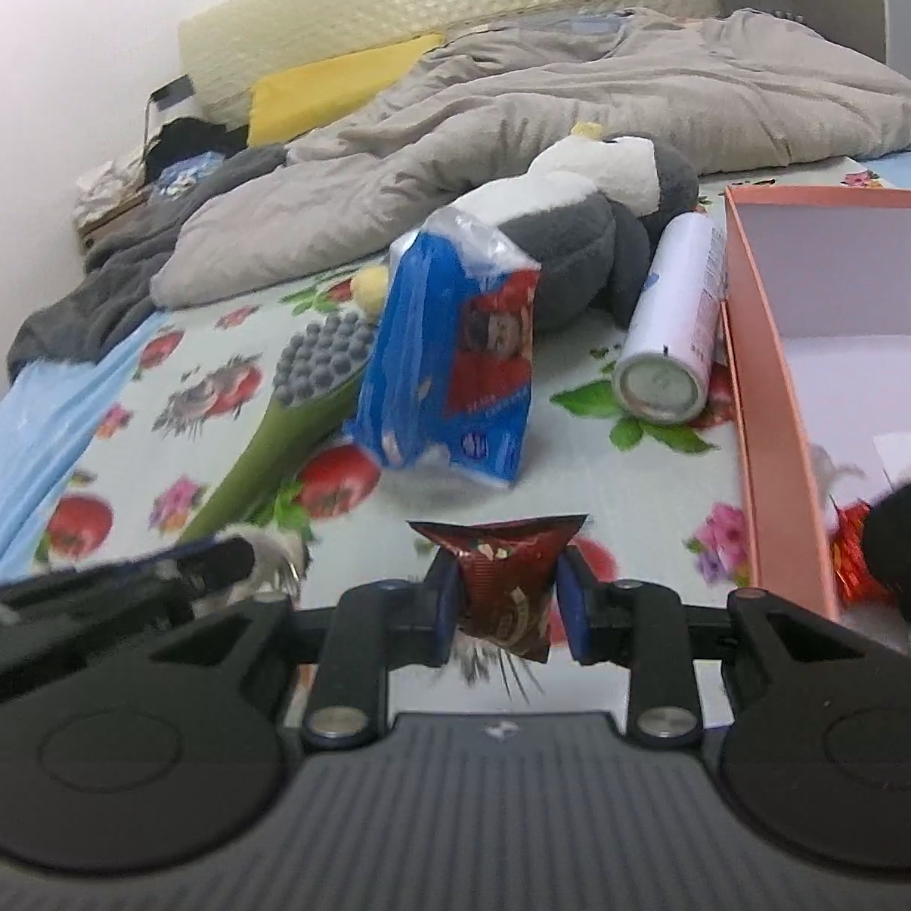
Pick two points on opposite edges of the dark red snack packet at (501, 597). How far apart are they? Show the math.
Actual span ≈ 3.5 cm
Opposite edges: (498, 523), (504, 649)
Span in the image = √((504 − 498)² + (649 − 523)²) = 126 px
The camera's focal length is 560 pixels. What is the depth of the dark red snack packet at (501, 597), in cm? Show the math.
Depth = focal length × actual span / span in the image = 560 × 3.5 / 126 = 15.6 cm
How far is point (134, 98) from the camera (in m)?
1.450
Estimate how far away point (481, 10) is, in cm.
141.8
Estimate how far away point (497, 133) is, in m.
0.548
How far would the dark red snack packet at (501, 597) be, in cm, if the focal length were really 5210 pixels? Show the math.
Depth = focal length × actual span / span in the image = 5210 × 3.5 / 126 = 144.7 cm
